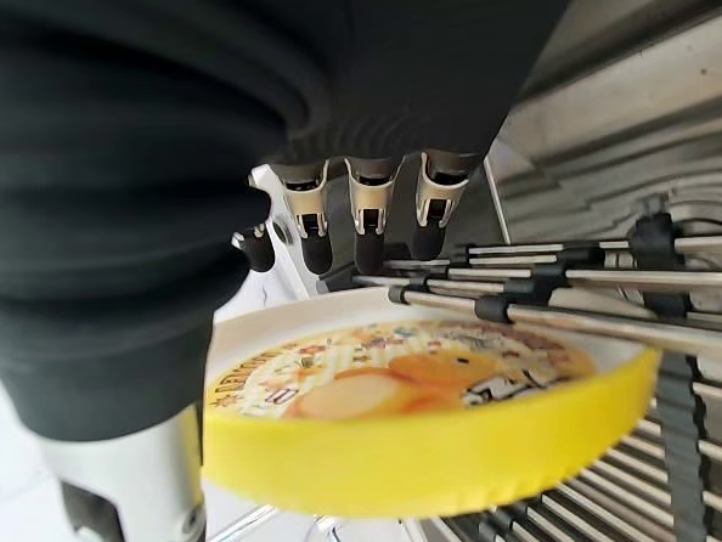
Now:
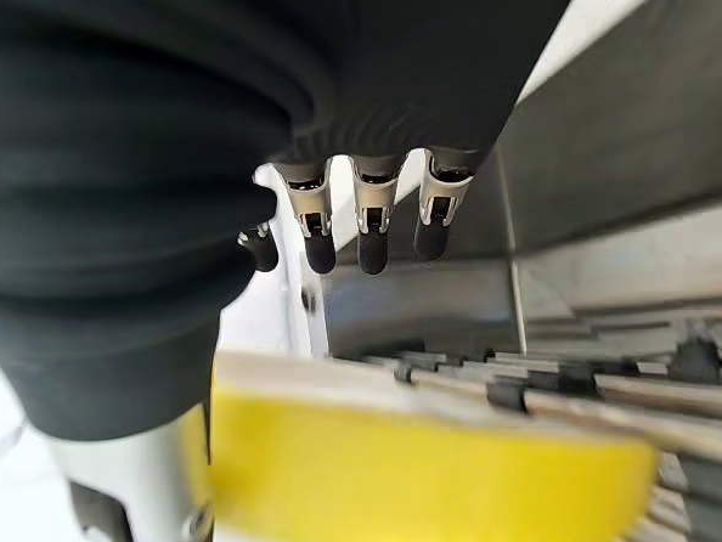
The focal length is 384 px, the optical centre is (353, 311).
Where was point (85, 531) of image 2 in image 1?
on the gripper
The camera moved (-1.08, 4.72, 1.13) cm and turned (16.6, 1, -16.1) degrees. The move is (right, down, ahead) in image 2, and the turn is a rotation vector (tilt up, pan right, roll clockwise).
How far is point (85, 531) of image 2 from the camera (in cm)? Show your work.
Same point in image 1: it moves with the camera, so can't triangulate
Depth ≈ 6.4 cm
